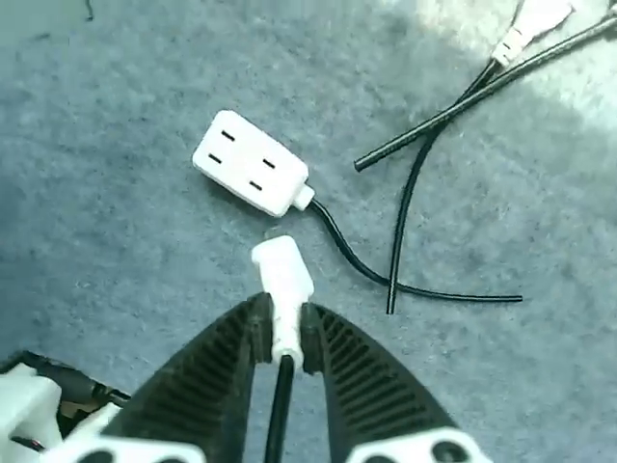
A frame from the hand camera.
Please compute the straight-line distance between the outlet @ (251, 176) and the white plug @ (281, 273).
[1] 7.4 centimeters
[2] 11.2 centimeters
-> [1] 7.4 centimeters
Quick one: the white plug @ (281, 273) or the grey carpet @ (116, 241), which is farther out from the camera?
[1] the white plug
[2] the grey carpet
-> [2] the grey carpet
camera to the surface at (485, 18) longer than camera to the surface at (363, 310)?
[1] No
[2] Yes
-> [1] No
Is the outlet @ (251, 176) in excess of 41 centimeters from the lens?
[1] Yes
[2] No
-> [2] No
